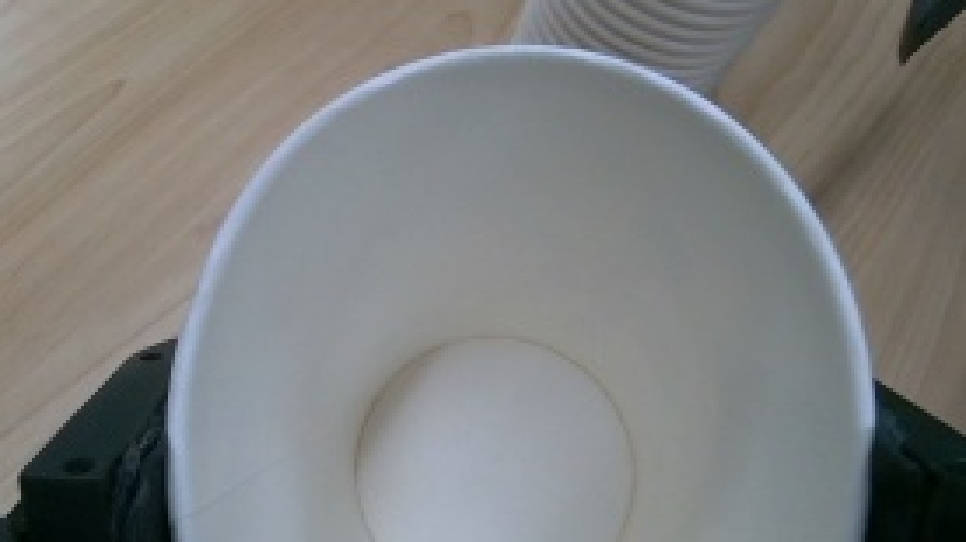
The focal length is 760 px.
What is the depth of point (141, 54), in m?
0.255
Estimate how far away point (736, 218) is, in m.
0.086
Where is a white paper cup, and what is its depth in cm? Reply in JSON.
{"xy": [519, 410], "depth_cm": 13.3}
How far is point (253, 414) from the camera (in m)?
0.092
